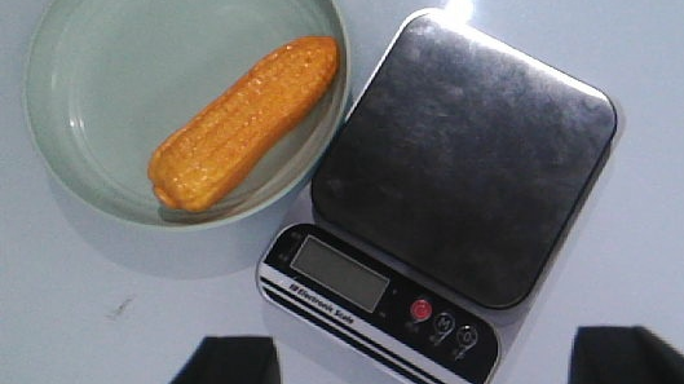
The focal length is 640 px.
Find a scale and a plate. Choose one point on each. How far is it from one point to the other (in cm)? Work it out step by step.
Scale: at (423, 233), depth: about 35.0 cm
Plate: at (173, 12), depth: about 41.9 cm
Difference in the image plane: about 21.5 cm
Depth difference = 41.9 - 35.0 = 6.9 cm
Straight-line distance = sqrt(difference in the image plane^2 + depth difference^2) = sqrt(21.5^2 + 6.9^2) = 22.6 cm
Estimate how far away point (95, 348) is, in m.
0.379
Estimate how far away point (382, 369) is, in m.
0.353
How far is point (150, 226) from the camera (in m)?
0.365
